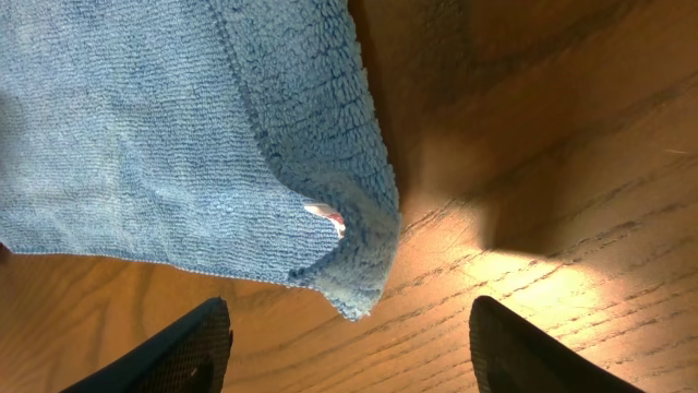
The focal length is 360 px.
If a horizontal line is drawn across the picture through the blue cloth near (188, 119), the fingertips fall below it.
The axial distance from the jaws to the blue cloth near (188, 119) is 2.4 in.
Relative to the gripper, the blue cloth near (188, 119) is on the left.
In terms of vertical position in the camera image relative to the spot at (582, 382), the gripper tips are further up.
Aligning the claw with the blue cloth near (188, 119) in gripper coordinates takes 2.4 in left and 1.6 in up.
